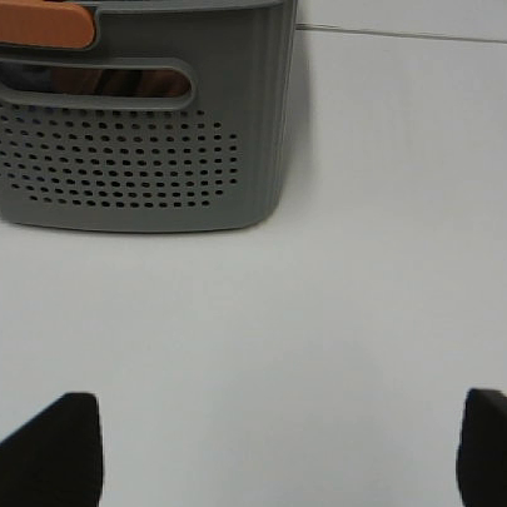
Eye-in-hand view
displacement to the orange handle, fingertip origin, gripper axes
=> Left 5.4 inches; up 3.1 inches; forward 10.1 inches
